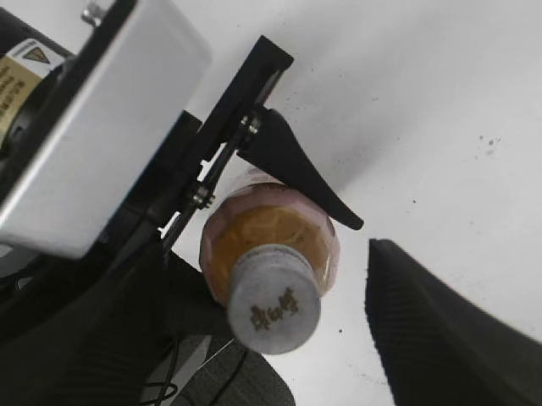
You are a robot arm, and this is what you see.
At what distance from the camera does pixel [391, 265] appear? (Unit: cm) Answer in JSON. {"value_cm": 10.0}
Is pixel [314, 375] more than 20 cm from where the picture was taken? Answer in JSON. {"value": true}
Checking: how far is pixel [391, 205] from pixel [114, 76]? (Unit: cm) Answer in JSON. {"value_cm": 28.3}
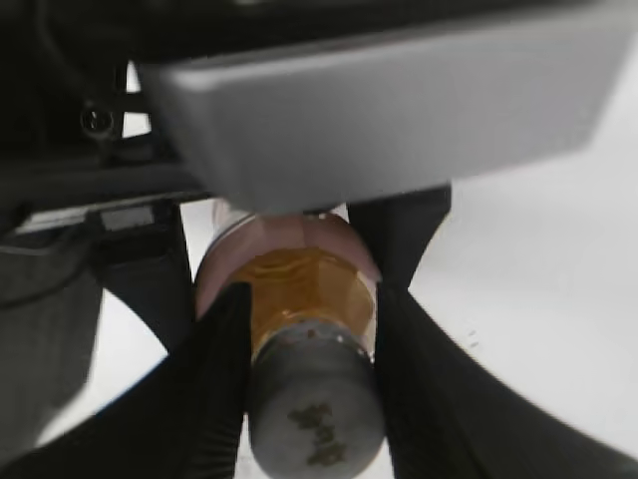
At what distance from the camera does pixel [476, 257] appear? (Unit: cm) Answer in JSON. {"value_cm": 33.6}
Is pixel [374, 216] more than 30 cm from where the picture was taken? Answer in JSON. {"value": false}
Checking: how far is pixel [170, 446] from pixel [476, 257]? (Unit: cm) Answer in JSON. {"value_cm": 30.1}
